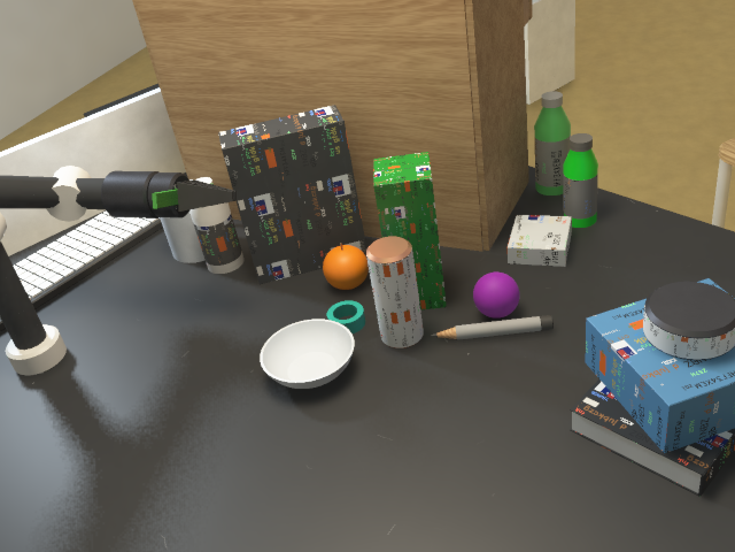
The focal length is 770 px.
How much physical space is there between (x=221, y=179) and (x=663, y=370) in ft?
2.492

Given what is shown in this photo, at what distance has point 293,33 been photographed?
1.013 meters

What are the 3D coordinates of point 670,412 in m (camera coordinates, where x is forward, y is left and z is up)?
(0.688, -0.269, -0.121)

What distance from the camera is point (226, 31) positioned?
1057mm

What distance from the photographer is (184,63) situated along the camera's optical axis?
1.123 m

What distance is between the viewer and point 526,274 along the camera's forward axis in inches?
40.43

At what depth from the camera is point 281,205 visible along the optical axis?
1040mm

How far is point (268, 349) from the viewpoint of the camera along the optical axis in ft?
3.056

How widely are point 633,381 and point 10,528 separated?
648mm

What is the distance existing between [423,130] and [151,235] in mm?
514

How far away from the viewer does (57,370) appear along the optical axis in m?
1.005

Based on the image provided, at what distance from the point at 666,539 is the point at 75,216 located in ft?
2.580

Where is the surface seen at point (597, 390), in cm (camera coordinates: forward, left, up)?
(79.6, -23.7, -11.8)

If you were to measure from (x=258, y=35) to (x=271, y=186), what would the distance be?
0.681ft

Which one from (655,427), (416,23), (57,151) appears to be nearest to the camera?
(655,427)

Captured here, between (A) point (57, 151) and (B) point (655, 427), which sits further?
(A) point (57, 151)

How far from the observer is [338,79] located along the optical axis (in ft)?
3.361

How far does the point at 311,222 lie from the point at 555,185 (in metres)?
0.381

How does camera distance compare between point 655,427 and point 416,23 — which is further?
point 416,23

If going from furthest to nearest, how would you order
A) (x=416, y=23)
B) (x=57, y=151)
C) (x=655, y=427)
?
(x=57, y=151), (x=416, y=23), (x=655, y=427)

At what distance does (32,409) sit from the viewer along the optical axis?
0.948 m

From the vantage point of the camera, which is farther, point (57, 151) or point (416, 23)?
point (57, 151)

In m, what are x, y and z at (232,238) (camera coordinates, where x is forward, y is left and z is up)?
(1.120, 0.197, 0.054)
